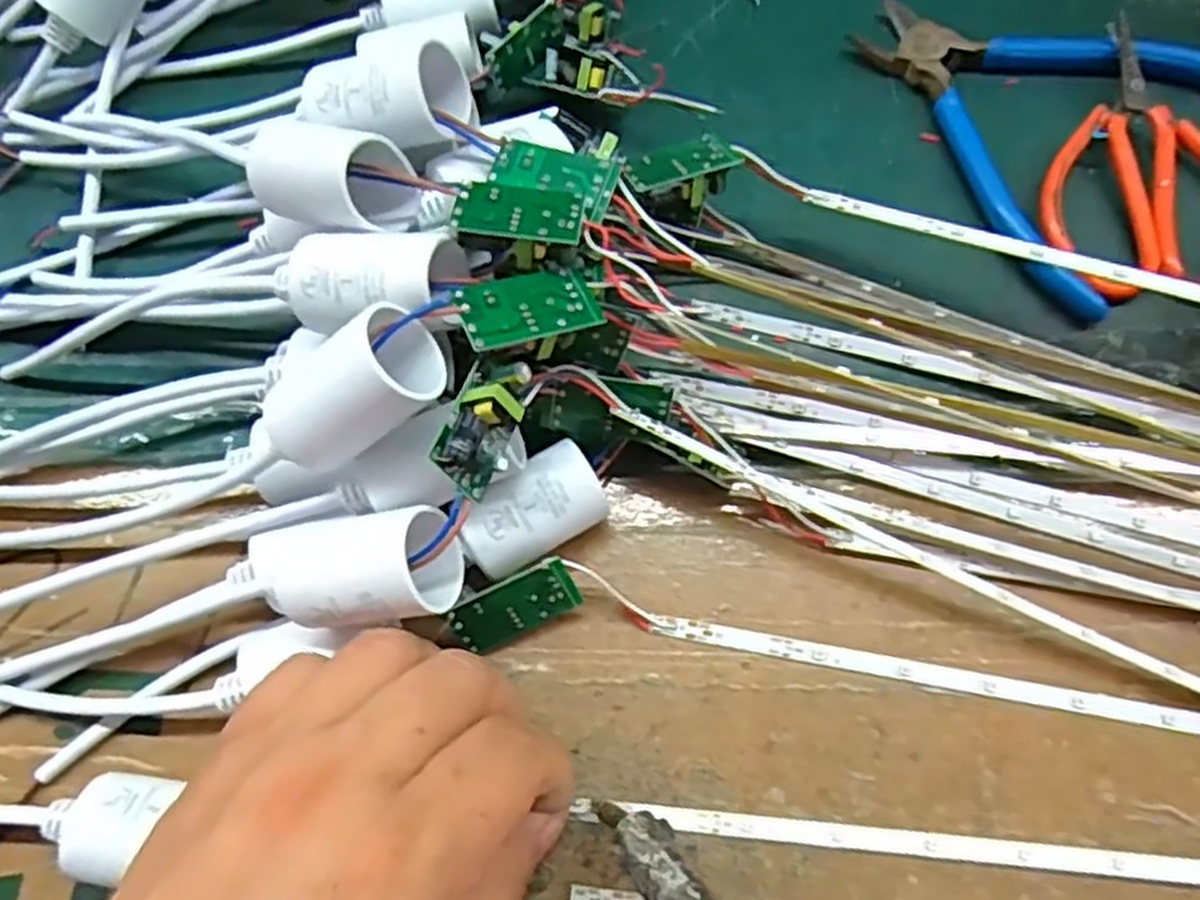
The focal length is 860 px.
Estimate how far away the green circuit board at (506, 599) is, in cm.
25.5
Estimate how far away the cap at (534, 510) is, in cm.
26.3
